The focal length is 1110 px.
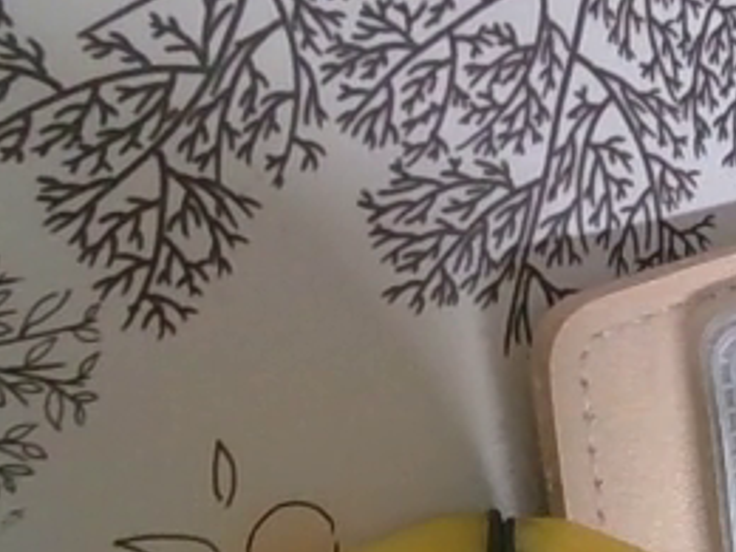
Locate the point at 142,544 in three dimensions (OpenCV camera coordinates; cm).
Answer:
(-1.7, 2.0, 8.8)

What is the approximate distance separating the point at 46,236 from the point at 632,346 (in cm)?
4.8

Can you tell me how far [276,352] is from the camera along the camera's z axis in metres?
0.088

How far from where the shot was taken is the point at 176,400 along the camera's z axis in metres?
0.087

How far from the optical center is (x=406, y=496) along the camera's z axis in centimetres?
9.4

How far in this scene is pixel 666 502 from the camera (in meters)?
0.098

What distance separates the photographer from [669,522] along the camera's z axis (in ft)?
0.322

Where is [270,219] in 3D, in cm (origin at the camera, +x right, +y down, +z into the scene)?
(-0.7, -0.4, 8.6)

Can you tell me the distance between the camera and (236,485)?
89 millimetres

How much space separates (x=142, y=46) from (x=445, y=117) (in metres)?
0.024

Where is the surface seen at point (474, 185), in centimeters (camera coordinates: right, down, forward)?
(0.9, -0.8, 9.1)

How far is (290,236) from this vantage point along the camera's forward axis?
0.087 meters

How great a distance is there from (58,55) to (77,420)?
2.7 cm

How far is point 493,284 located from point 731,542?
3.4cm

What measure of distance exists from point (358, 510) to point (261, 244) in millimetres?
24

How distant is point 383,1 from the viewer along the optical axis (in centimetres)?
8.5

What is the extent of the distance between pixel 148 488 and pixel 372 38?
0.126 feet

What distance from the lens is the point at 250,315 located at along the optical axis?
0.285ft
